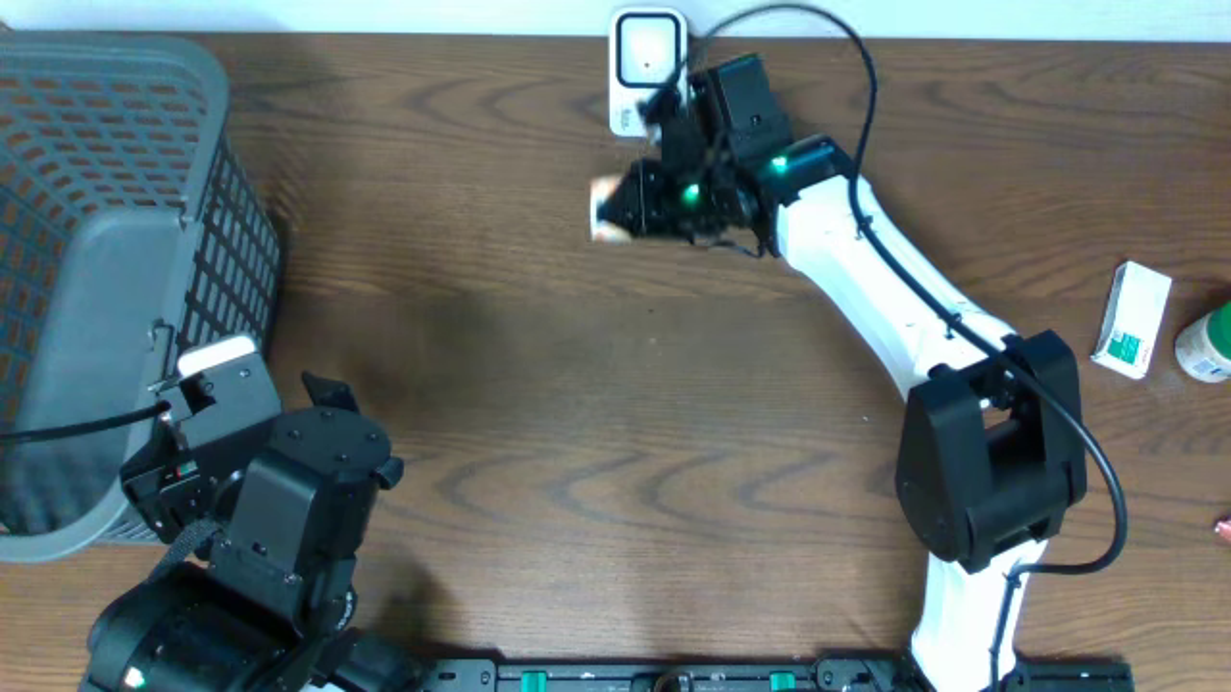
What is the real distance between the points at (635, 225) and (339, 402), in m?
0.304
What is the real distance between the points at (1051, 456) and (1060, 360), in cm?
5.8
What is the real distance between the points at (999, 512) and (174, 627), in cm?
43.5
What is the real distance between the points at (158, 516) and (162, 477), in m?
0.043
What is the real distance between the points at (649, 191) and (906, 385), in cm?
30.7
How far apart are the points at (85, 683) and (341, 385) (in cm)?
22.1
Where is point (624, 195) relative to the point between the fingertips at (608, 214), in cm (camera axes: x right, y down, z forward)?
1.5, -1.2, -3.7
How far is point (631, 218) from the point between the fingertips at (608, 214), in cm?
8.9
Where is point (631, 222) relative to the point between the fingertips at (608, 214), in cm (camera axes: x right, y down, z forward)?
2.1, 1.9, -8.5
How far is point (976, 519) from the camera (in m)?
0.503
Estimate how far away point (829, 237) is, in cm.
57.4
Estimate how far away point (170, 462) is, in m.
0.513
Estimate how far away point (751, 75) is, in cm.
65.5
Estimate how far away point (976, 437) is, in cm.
48.1
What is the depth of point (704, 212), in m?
0.733
